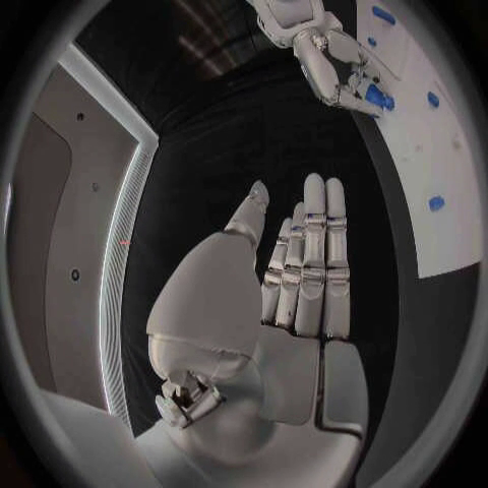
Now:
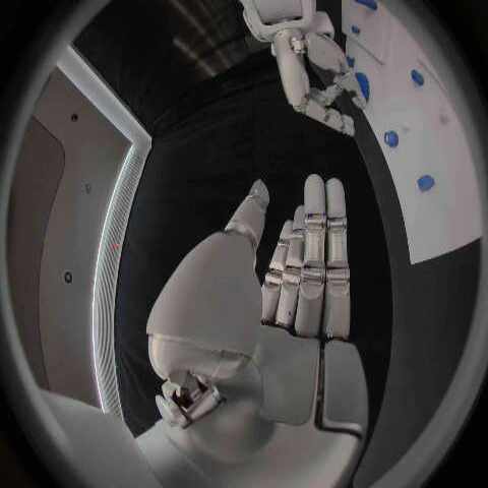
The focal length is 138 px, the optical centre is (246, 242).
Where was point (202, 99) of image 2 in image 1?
[209, 98]
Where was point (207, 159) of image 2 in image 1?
[215, 159]
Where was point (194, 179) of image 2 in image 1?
[202, 179]
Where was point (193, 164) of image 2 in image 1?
[200, 164]
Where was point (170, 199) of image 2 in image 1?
[177, 199]
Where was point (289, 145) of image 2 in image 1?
[296, 147]
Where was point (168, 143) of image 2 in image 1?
[175, 143]
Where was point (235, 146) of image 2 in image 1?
[242, 147]
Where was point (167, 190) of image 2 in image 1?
[174, 190]
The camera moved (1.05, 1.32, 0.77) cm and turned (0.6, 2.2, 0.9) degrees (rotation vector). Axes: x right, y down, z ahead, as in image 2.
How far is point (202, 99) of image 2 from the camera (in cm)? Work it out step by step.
Same point in image 1: (209, 98)
Lens distortion: too large to triangulate
Depth by eye: about 109.6 cm
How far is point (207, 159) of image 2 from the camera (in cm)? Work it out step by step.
Same point in image 1: (215, 159)
Lens distortion: too large to triangulate
Depth by eye: about 92.9 cm
